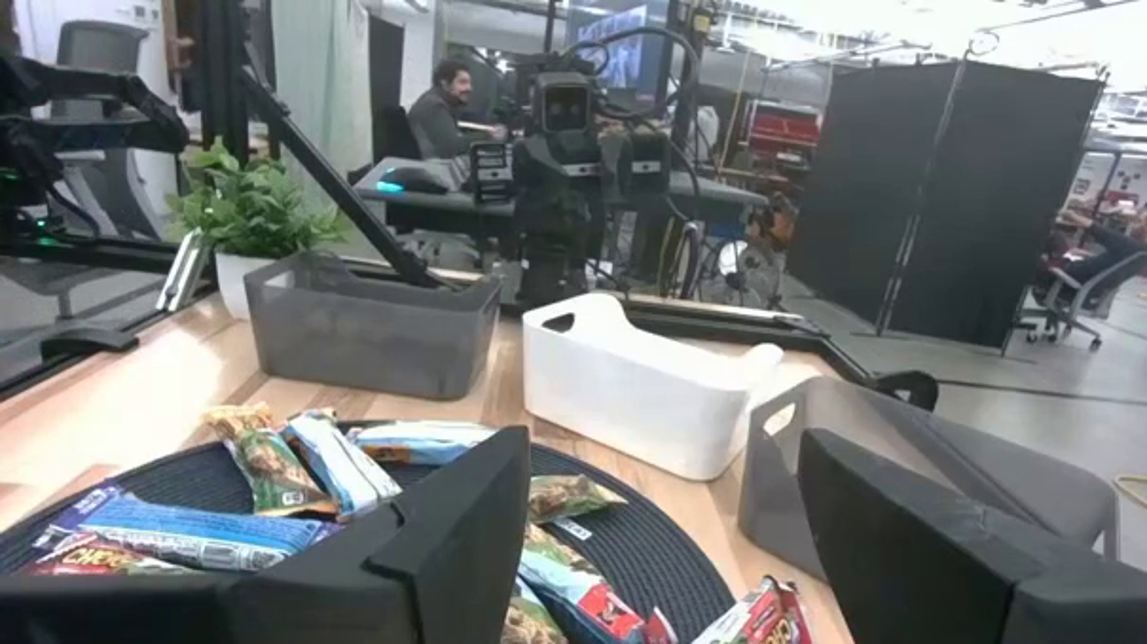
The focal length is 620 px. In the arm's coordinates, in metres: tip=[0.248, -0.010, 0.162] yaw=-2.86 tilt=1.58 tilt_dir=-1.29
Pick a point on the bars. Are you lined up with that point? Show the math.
Bars: pixel (287, 476)
Spot straight below the gripper: below the image
Gap right in the image: about -0.168 m
Gap up in the image: about 0.215 m
Image right, in the arm's axes = (cos(yaw), sin(yaw)) = (cos(-2.86), sin(-2.86)) = (-0.961, -0.278)
Image up, in the arm's axes = (-sin(yaw), cos(yaw)) = (0.278, -0.961)
Move = gap right * image right + gap up * image up = -0.168 * (-0.961, -0.278) + 0.215 * (0.278, -0.961) = (0.221, -0.160) m
Goal = tip + move = (0.248, -0.010) + (0.221, -0.160) = (0.469, -0.170) m
Length of the move = sqrt(0.221^2 + (-0.160)^2) = 0.273 m
Lined up (within 0.02 m)? 0.273 >= 0.02, so no
